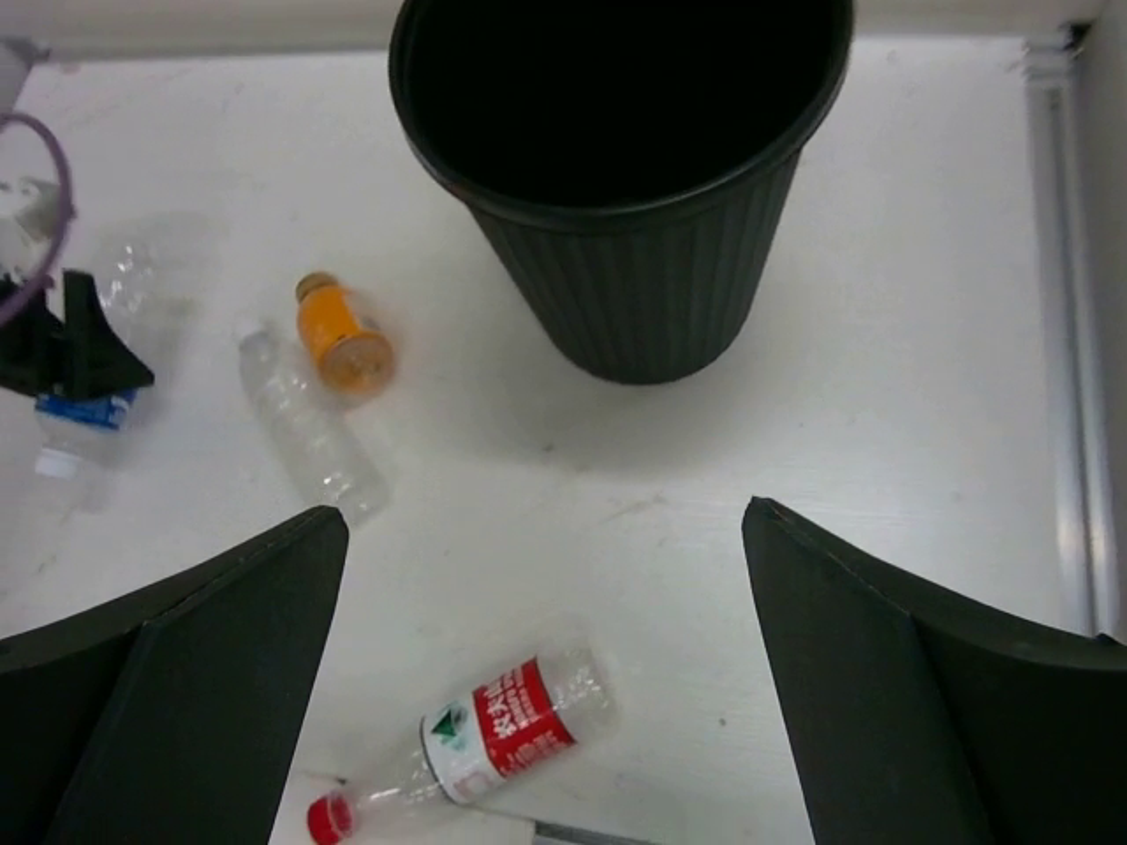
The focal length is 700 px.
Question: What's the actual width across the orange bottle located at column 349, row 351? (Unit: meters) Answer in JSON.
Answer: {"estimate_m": 0.059}

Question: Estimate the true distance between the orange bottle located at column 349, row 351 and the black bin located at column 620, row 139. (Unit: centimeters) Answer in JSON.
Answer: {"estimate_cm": 27.0}

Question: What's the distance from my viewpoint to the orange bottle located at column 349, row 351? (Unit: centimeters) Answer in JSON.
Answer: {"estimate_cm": 55.9}

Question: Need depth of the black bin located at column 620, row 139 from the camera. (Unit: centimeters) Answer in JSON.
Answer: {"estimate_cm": 53.3}

